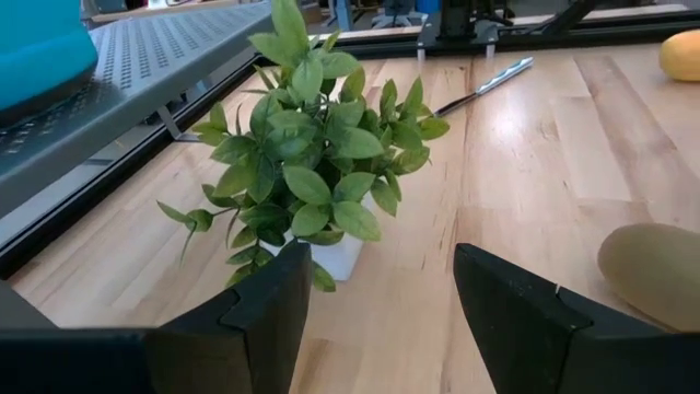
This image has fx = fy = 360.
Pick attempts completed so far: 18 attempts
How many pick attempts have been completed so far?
18 attempts
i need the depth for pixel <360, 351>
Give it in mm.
218 mm
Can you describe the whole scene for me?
Two black gripper fingers reach over a light wooden tabletop with a leafy green plant in front of them. A slim pointed tool lies farther back, and rounded brownish and yellow-orange objects sit on the right. A grey perforated metal shelf holding something blue runs along the left.
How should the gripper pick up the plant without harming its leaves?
Reach below the leaves and grip the pot gently by its sides, keeping it upright.
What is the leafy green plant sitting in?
A white pot.
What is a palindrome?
It is a word or phrase that reads the same forwards and backwards, such as "level".
